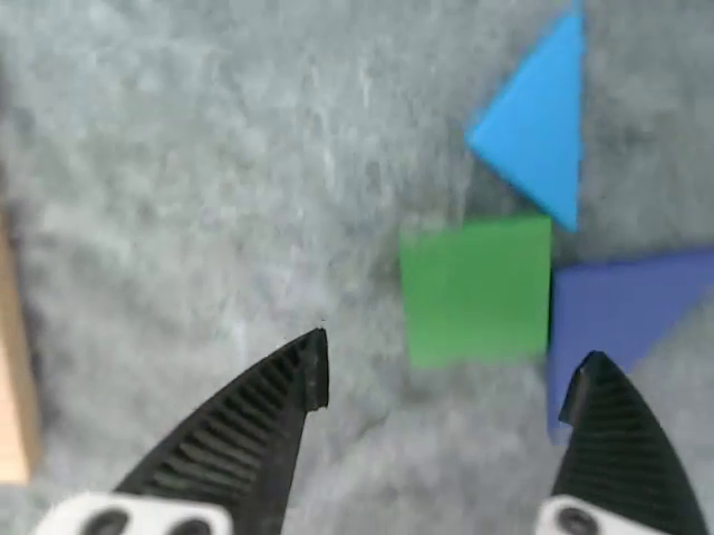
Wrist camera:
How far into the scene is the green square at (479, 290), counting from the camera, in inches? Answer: 5 in
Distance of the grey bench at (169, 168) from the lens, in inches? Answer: 5 in
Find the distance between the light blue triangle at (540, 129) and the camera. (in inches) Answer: 5 in
